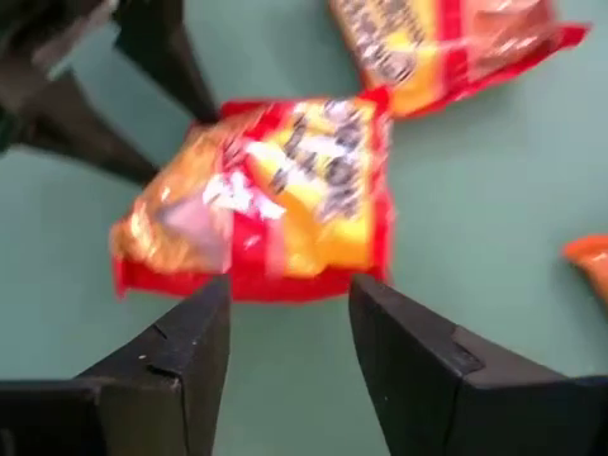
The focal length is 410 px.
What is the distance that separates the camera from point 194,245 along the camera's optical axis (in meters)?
0.158

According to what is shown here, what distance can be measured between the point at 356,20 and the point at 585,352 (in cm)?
20.5

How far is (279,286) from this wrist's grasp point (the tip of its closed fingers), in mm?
47

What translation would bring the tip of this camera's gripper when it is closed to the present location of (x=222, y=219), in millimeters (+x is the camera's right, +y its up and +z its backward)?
(-32, 22, -48)

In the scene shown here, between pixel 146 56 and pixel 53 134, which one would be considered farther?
pixel 146 56

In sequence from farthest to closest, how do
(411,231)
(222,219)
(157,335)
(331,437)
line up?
(411,231) > (331,437) > (222,219) > (157,335)

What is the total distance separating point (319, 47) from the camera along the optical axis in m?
0.263

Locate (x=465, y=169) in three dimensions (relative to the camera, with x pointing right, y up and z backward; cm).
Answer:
(8.9, 3.3, -24.0)

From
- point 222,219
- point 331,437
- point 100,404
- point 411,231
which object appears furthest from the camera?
point 411,231

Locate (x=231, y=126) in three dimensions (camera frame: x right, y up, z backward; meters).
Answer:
(-0.033, 0.046, -0.185)

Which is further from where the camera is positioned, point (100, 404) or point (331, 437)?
point (331, 437)

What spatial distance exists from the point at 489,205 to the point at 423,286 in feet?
0.194

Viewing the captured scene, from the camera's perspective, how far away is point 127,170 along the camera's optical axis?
18.6 centimetres

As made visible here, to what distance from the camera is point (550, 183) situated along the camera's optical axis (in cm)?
23.9

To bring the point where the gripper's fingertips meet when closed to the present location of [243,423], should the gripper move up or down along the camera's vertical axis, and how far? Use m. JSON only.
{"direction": "down", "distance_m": 0.076}

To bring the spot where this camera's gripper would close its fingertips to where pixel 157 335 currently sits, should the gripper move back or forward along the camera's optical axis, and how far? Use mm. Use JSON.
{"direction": "back", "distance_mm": 40}

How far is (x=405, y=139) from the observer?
24.5 cm

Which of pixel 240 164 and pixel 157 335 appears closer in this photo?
pixel 157 335

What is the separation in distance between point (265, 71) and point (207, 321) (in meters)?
0.215

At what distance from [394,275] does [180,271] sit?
114 millimetres

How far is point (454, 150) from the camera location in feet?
0.799

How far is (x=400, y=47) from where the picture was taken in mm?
227

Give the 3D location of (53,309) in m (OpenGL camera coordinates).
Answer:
(-0.134, -0.044, -0.209)

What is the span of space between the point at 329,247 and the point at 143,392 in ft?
0.382

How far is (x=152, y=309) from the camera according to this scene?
0.211 metres

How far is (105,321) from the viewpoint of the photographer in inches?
8.21

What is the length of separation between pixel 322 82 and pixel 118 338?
0.188m
